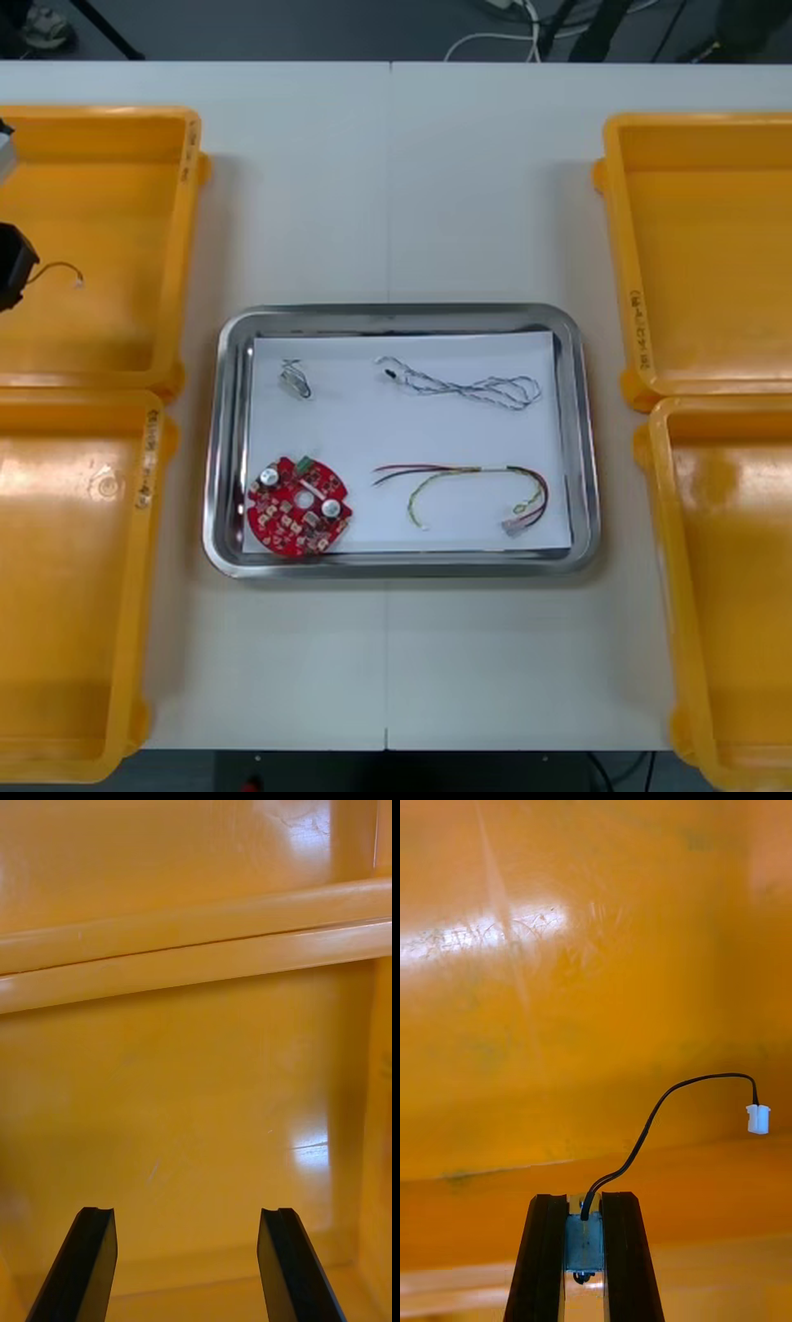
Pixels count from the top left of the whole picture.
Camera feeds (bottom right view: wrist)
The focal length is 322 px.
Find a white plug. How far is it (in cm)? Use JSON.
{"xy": [757, 1118], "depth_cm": 19.5}
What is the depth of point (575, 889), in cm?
15.7
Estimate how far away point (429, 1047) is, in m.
0.188
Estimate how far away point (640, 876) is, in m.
0.154
